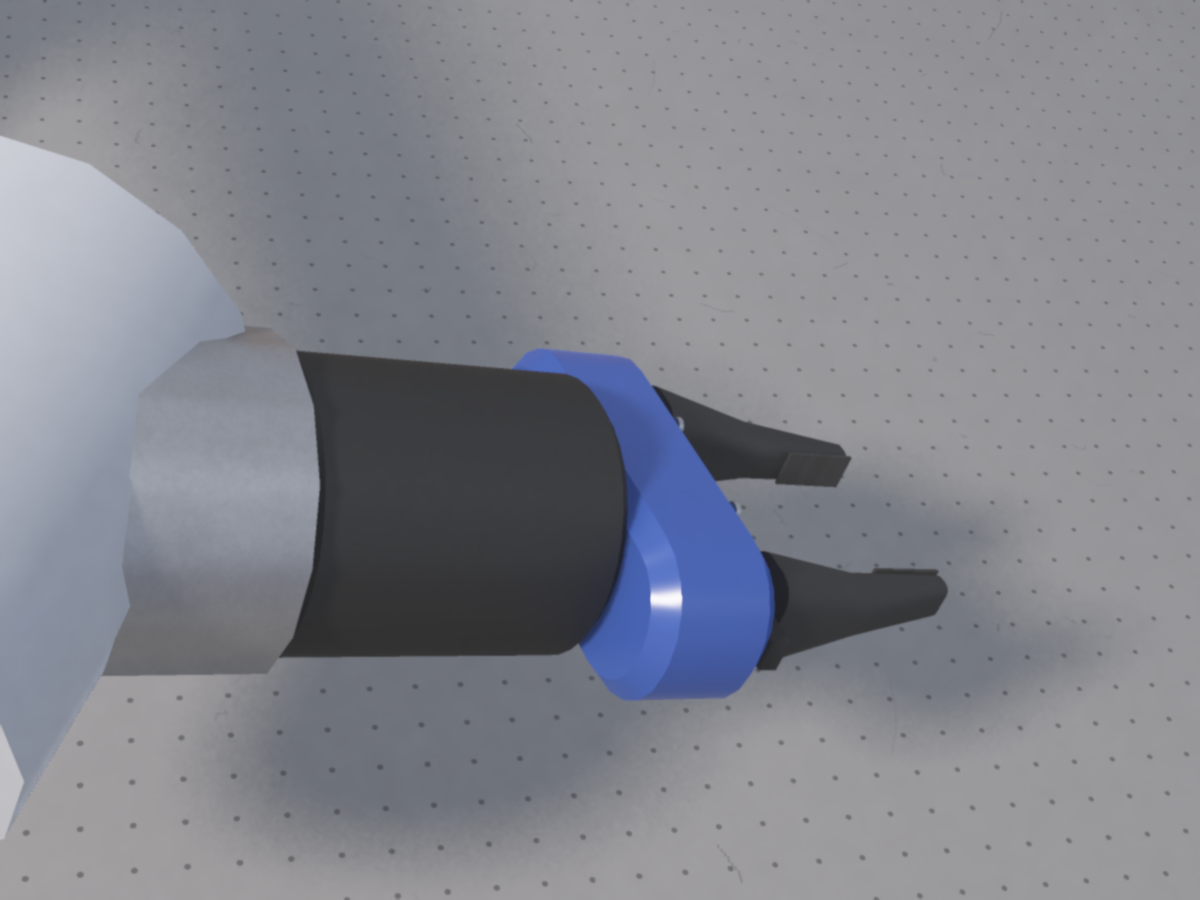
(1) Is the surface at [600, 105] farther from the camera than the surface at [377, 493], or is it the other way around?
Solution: Farther: the surface at [600, 105]
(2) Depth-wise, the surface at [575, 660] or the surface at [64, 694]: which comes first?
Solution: It's the surface at [64, 694].
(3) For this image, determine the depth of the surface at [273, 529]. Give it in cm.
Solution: 34.3 centimeters, roughly.
